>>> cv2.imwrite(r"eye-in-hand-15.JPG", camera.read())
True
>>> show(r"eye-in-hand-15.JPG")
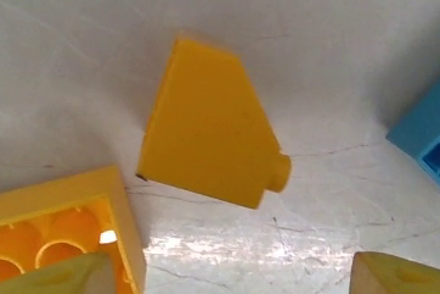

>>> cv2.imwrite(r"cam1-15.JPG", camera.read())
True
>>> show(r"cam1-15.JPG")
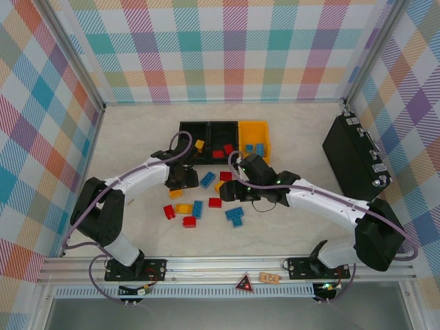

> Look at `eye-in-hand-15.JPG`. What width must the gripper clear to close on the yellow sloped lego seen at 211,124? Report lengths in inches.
1.1 in.
